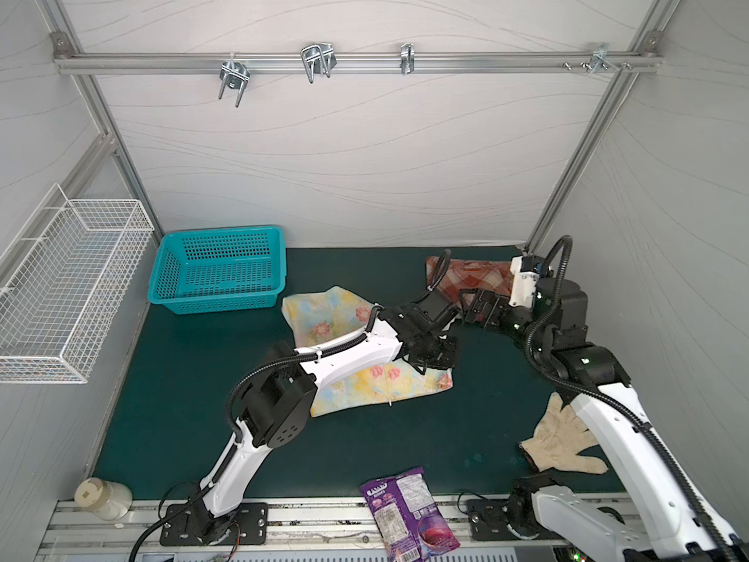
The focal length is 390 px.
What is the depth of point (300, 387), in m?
0.505
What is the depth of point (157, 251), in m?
1.089
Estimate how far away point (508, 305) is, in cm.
66.5
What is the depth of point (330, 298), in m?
1.113
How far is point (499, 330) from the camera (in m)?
0.676
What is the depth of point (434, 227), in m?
1.229
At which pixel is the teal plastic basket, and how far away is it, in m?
(239, 270), 1.181 m
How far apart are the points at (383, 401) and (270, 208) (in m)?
0.641
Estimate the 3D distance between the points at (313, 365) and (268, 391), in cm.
7.7
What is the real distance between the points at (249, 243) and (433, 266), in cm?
56.1
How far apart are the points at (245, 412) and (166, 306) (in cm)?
57.6
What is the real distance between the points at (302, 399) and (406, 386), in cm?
47.8
